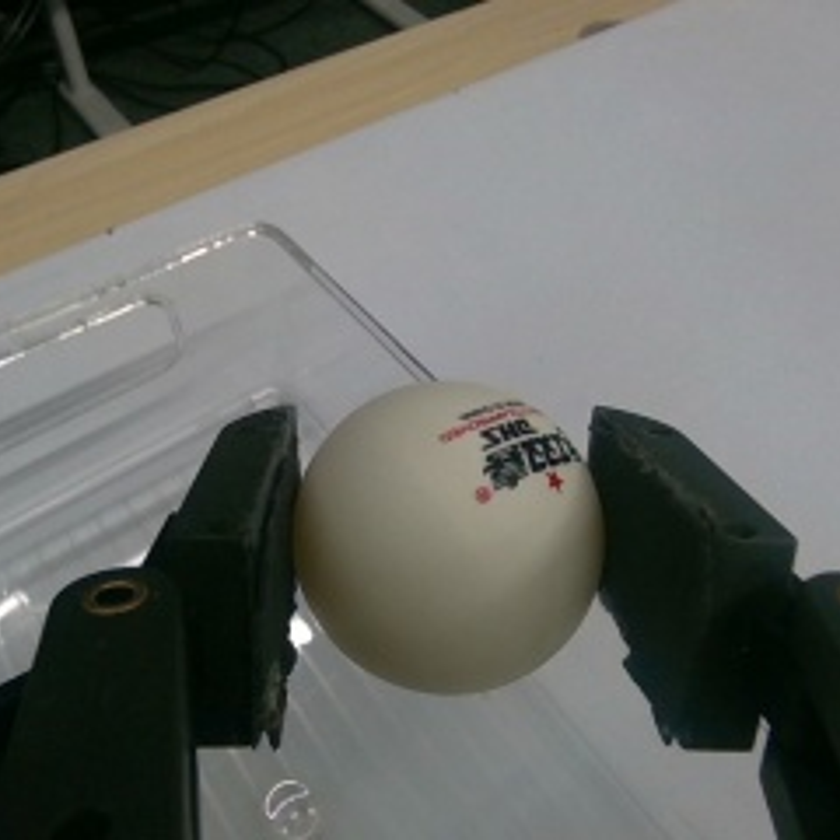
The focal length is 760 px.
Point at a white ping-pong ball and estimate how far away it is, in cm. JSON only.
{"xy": [446, 502], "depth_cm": 7.2}
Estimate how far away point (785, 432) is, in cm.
28.4
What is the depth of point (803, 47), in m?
0.445
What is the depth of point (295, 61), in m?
1.678
